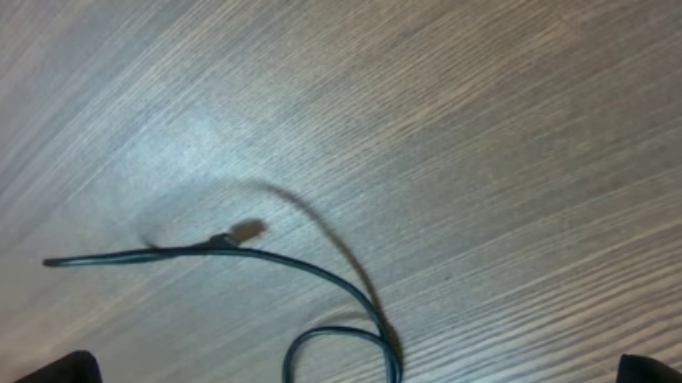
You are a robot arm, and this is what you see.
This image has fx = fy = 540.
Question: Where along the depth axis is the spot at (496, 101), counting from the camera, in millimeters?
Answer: 316 mm.

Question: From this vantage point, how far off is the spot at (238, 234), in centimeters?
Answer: I'd estimate 40.7 cm.

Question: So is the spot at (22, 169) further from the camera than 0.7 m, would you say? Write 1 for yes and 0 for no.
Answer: 0

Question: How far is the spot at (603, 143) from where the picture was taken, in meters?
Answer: The depth is 0.300 m.

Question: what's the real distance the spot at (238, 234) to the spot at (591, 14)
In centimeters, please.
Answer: Just about 27.7 cm.

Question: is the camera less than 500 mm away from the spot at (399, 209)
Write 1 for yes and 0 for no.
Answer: 1

